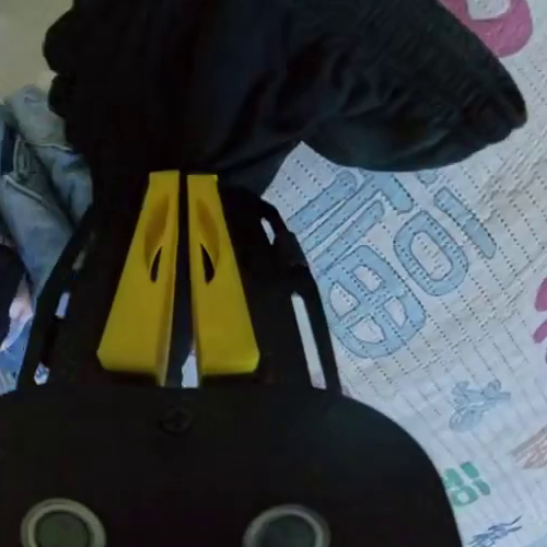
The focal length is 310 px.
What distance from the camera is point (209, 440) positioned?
0.167ft

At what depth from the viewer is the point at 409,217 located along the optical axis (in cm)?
14.6

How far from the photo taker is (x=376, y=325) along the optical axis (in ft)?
0.536

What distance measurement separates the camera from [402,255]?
151 mm

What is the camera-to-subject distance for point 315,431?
5.6cm

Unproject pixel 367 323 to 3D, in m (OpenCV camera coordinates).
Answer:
(0.049, 0.027, 0.165)

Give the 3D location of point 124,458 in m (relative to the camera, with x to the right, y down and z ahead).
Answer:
(-0.022, 0.033, 0.045)

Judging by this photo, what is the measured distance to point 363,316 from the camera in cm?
16.5

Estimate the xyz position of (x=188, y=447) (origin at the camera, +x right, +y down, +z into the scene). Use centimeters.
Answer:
(-1.2, 3.1, 4.9)

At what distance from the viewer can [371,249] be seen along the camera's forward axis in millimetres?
154

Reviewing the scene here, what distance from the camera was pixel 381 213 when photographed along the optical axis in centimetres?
14.9

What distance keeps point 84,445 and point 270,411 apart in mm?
33

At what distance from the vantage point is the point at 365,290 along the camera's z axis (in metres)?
0.161
